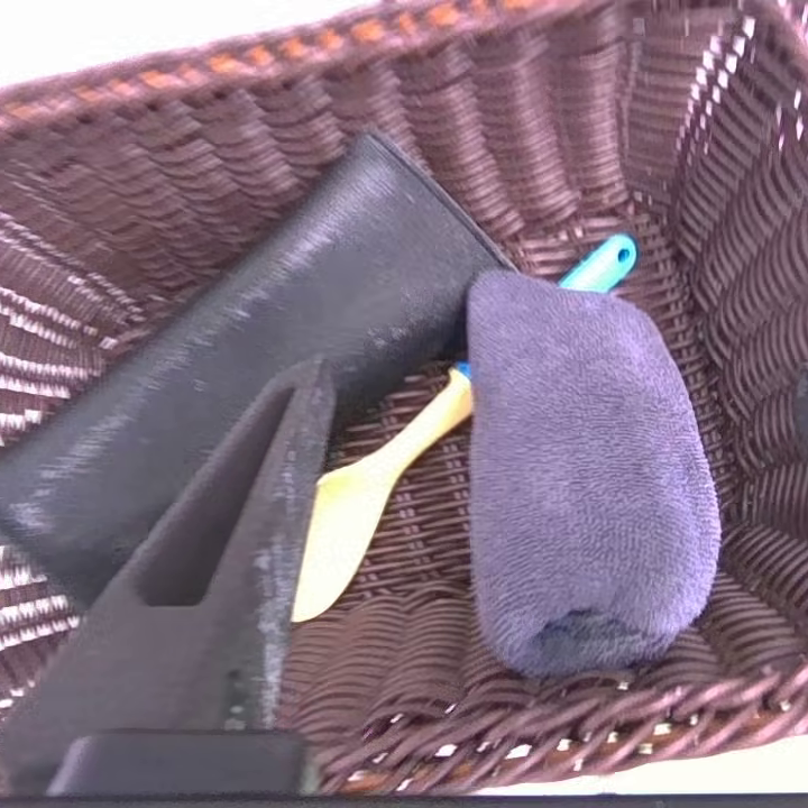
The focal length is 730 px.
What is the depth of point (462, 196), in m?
0.251
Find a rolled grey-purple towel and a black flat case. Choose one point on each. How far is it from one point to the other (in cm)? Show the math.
Rolled grey-purple towel: at (587, 483), depth ≈ 18.2 cm
Black flat case: at (238, 358), depth ≈ 21.8 cm
Difference in the image plane ≈ 10.7 cm
Depth difference = 21.8 − 18.2 = 3.6 cm
Straight-line distance = √(difference in the image plane² + depth difference²) = √(10.7² + 3.6²) = 11.3 cm
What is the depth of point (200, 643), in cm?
7.1
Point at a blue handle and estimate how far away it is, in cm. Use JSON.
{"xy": [602, 265], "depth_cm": 26.2}
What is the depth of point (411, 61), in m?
0.202
